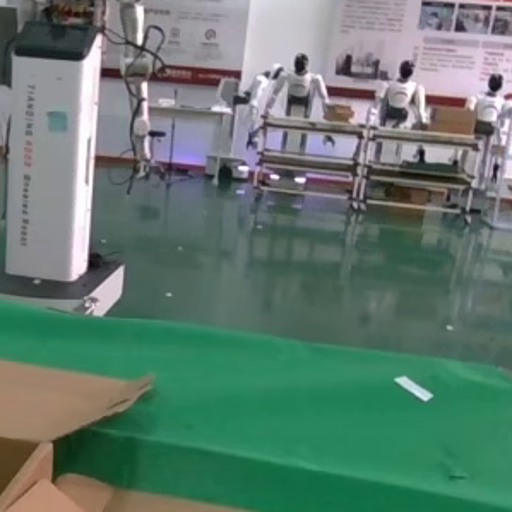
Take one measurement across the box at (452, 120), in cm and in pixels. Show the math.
Physical size ~ 35.7 cm
Edges: (433, 118), (475, 123)
Size in pixels = sqrt((475 - 433)**2 + (123 - 118)**2) = 42 px
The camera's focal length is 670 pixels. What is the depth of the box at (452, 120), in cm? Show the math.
Distance from the camera = focal length * physical size / size in pixels = 670 * 35.7 / 42 = 569.5 cm
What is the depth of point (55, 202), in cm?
256.5
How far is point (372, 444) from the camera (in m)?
0.56
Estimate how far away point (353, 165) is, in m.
6.09
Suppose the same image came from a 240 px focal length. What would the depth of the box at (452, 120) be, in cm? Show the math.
Distance from the camera = focal length * physical size / size in pixels = 240 * 35.7 / 42 = 204.0 cm
